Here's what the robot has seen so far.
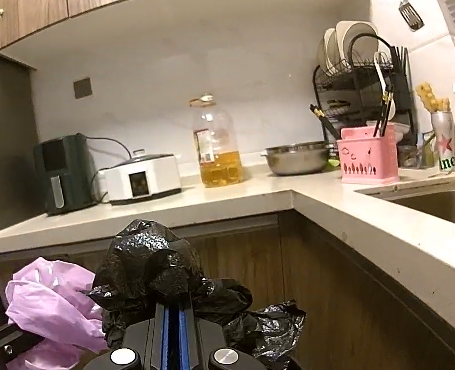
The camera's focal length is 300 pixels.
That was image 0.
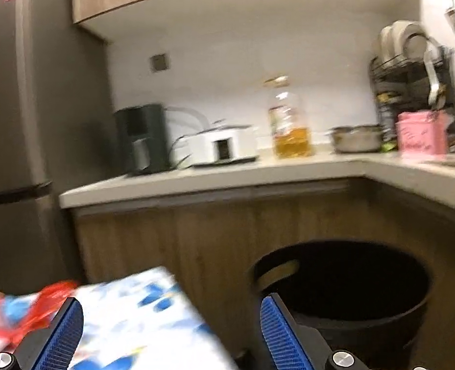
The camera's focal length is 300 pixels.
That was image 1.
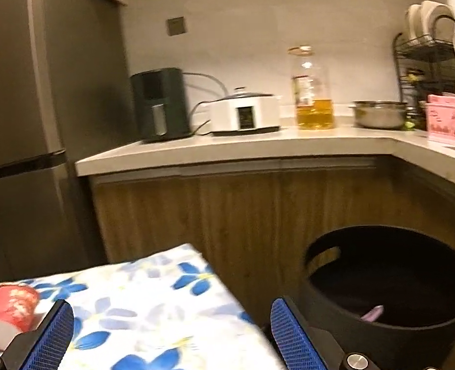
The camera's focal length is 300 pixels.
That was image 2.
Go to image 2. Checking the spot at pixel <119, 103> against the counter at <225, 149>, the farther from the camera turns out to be the spot at pixel <119, 103>.
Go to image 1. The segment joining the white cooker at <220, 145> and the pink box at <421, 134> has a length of 0.694 meters.
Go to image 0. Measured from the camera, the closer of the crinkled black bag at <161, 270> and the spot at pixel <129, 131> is the crinkled black bag at <161, 270>.
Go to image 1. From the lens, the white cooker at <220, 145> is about 1.089 meters away.
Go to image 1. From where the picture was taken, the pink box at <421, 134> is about 0.720 meters away.
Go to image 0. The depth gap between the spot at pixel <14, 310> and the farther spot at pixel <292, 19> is 1.134 meters.
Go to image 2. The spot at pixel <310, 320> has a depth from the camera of 0.271 meters.
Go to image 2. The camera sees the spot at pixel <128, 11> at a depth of 1.270 meters.
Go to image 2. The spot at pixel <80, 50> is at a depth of 0.926 meters.
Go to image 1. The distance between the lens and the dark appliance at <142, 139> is 1.165 meters.
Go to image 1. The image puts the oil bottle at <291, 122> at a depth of 1.164 meters.
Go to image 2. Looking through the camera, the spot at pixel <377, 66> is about 1.233 meters away.
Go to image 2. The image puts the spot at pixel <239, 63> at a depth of 1.300 meters.
